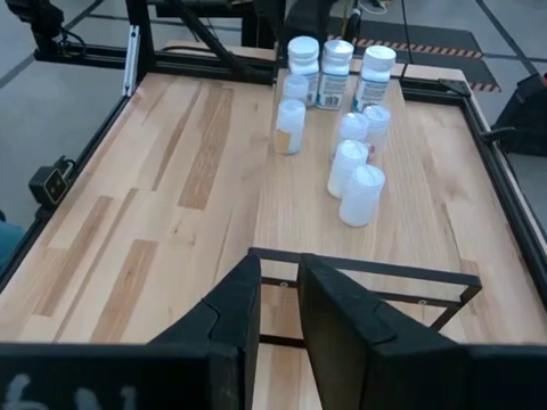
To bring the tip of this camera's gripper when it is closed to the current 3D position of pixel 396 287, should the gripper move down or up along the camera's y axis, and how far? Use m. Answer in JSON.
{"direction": "down", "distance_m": 0.058}

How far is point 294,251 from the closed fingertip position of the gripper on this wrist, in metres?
0.26

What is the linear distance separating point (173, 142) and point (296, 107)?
1.089ft

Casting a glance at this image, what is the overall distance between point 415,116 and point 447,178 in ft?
0.63

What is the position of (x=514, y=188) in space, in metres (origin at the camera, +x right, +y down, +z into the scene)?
(0.406, -0.028, 0.648)

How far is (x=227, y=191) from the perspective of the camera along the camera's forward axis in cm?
61.2

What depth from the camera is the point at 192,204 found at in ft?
1.92

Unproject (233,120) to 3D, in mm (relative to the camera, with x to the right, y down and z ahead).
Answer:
(-83, -173, 748)

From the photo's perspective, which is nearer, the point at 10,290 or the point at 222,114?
the point at 10,290

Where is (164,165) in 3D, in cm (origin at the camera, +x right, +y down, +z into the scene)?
(-19.4, -7.0, 64.3)

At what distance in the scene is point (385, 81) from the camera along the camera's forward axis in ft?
1.67

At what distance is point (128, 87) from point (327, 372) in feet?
2.73

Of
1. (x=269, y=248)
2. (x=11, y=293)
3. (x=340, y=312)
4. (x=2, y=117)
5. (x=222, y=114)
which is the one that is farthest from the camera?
(x=2, y=117)

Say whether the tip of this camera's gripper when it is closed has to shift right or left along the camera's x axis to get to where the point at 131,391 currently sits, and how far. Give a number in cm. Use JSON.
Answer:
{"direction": "left", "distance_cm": 1.7}

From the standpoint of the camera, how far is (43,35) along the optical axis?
839 millimetres

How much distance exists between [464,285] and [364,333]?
12.58 inches

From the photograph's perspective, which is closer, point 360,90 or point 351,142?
point 351,142

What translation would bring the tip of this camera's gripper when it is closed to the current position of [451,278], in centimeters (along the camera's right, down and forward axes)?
(15.3, 4.5, 22.3)

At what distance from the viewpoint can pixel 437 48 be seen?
2988 millimetres

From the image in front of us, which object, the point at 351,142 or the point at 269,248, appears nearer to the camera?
the point at 269,248

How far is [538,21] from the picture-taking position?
11.505ft

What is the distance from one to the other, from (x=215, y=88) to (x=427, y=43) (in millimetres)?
2804

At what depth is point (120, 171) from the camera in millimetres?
622

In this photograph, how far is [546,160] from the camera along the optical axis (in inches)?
82.98

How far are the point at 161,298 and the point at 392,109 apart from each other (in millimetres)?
418

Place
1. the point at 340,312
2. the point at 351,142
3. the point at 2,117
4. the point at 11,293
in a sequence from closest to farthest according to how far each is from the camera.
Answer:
the point at 340,312, the point at 351,142, the point at 11,293, the point at 2,117

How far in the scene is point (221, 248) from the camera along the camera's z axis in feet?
1.75
